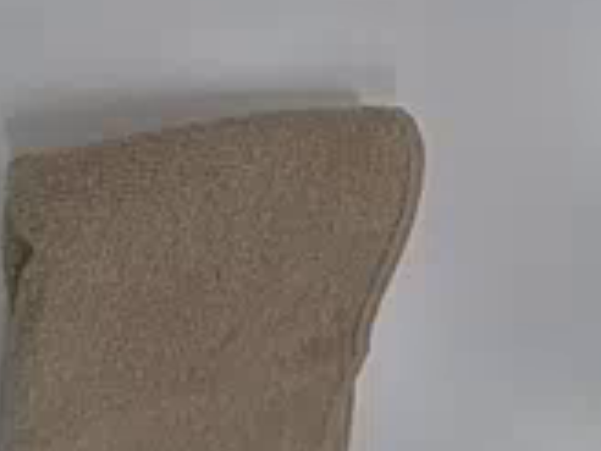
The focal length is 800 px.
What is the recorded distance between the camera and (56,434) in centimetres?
27.4

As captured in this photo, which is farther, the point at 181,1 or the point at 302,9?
the point at 302,9

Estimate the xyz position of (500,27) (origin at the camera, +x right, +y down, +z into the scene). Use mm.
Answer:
(90, -93, 403)

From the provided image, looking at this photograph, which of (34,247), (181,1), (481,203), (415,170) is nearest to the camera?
(34,247)

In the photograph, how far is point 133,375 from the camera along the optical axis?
0.287 meters

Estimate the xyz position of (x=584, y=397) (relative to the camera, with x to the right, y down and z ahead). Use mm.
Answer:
(188, 118, 598)

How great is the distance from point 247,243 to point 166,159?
0.162 ft

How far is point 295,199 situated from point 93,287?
0.087m

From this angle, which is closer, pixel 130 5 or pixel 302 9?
pixel 130 5

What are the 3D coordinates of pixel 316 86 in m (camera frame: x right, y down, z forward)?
(0.005, -0.057, 0.336)

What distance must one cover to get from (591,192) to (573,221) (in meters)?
0.020

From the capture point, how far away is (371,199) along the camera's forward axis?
333 millimetres

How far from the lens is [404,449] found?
1.550 feet

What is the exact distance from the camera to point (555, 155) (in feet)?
1.546

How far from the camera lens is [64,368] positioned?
26.6 cm

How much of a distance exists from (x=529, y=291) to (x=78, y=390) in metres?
0.309

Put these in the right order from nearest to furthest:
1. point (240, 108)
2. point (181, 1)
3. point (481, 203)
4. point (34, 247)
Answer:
point (34, 247)
point (181, 1)
point (240, 108)
point (481, 203)

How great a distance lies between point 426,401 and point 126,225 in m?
0.262

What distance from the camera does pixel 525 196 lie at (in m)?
0.466

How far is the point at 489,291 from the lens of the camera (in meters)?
0.474

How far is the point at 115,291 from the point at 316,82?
0.413ft

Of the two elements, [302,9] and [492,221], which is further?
[492,221]

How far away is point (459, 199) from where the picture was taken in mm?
427
